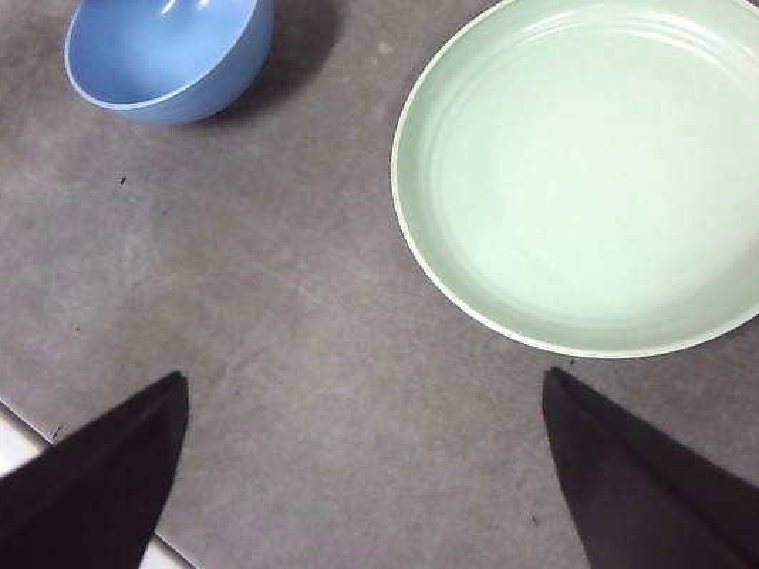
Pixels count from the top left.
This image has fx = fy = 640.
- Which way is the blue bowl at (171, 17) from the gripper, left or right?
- left
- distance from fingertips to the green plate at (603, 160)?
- roughly 24.3 centimetres
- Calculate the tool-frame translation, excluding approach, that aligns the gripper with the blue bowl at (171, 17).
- left: 13.0 centimetres and up: 5.3 centimetres
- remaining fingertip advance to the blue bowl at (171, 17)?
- roughly 35.1 centimetres
